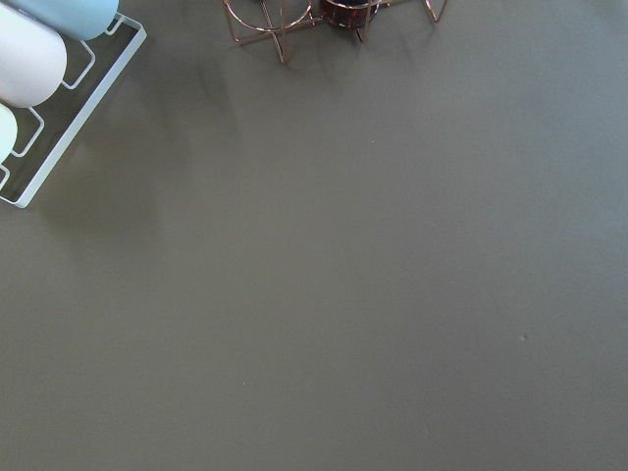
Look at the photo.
1. Can you estimate how far point x=333, y=432 is from point x=87, y=357? Answer in centimeters.
22.8
2. Can you estimate how far point x=243, y=115 is from point x=377, y=123? Answer in centimeters.
13.8
3. Can you estimate how far point x=120, y=422 is from point x=469, y=54? Answer in centimeters.
50.3
4. depth of point x=64, y=287
Answer in centimeters.
42.3
5. Report the depth value at point x=87, y=357. Answer in centimeters.
40.8
